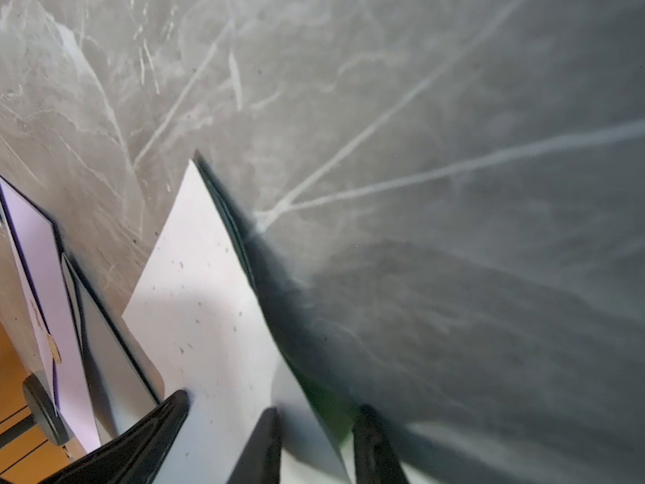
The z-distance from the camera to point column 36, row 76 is 15.5 centimetres.
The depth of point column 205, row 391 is 15.6 centimetres.
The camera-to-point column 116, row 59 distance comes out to 11.0 centimetres.
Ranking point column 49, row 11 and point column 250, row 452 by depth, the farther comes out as point column 49, row 11.
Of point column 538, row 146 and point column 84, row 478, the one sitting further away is point column 84, row 478.
